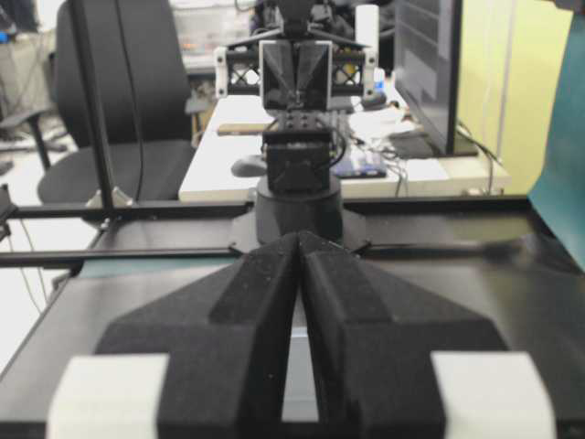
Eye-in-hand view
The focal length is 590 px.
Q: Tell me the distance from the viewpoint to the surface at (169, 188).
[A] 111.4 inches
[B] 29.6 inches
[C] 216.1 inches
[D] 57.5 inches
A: [D]
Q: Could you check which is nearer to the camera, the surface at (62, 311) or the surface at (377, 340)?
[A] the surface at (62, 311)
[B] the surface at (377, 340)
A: [B]
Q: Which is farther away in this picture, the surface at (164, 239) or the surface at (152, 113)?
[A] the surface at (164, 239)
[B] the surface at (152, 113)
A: [B]
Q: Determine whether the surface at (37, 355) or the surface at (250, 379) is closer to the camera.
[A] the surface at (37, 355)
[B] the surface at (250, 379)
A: [B]
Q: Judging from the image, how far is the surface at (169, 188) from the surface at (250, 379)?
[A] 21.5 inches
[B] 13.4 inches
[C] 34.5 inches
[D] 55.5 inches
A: [D]
